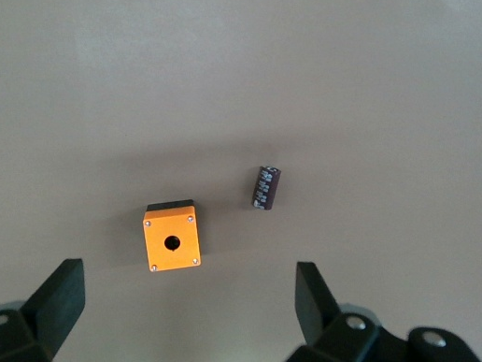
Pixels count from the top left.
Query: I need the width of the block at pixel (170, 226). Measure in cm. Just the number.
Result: 7.3
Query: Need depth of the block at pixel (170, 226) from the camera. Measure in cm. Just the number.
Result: 49.5
